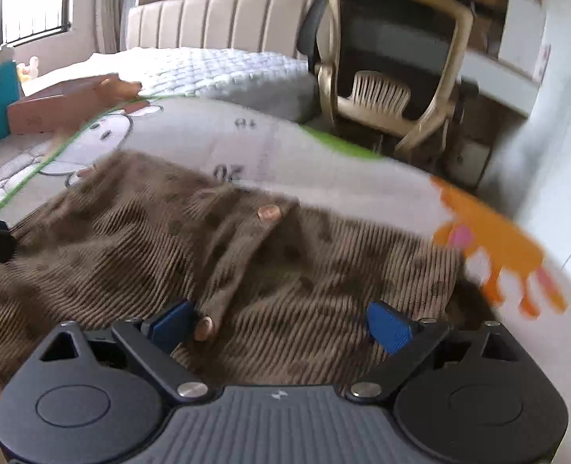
Operator: What's the 3D distance pixel [142, 346] to pixel [333, 117]? Report lengths in inches.
Robot: 42.0 in
Operator: How distant is pixel [361, 63] from pixel [337, 101]? Report lengths in inches.
Robot: 7.0 in
Operator: what depth is pixel [361, 63] at
Report lengths in inches.
Robot: 35.8 in
